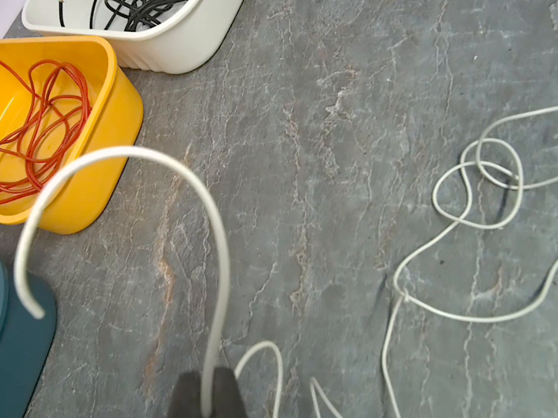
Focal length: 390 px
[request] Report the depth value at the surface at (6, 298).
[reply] 0.233 m.
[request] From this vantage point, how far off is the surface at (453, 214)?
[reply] 0.245 m.
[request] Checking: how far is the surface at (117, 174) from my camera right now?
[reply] 0.313 m.
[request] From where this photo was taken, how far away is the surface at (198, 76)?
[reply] 0.339 m.
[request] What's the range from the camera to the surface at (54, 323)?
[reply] 0.289 m.
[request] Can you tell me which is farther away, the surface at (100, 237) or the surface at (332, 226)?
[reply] The surface at (100, 237).
